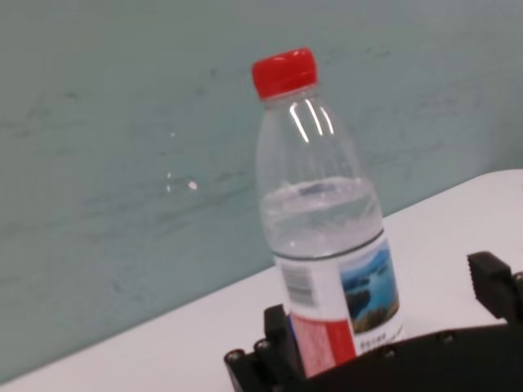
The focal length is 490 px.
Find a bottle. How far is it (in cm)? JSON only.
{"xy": [320, 210], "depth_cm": 24.4}
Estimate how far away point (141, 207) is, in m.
0.508
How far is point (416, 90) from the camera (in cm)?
65.4
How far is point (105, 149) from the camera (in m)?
0.483
